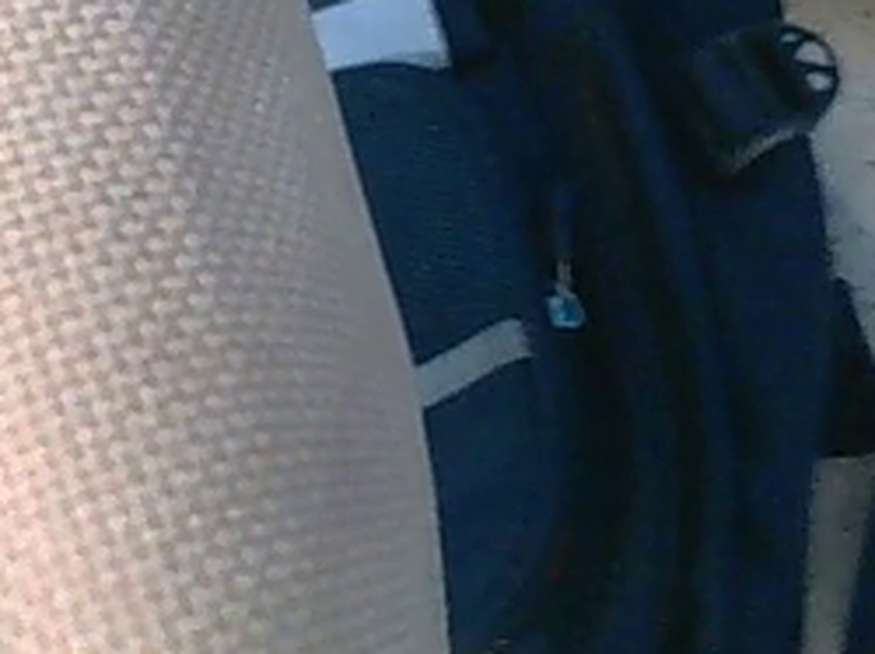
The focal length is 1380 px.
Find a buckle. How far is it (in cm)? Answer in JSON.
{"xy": [761, 82], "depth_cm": 32.0}
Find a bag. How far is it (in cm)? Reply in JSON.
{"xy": [582, 92], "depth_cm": 32.4}
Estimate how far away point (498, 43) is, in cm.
34.4
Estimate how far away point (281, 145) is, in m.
0.064
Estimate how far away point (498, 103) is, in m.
0.331
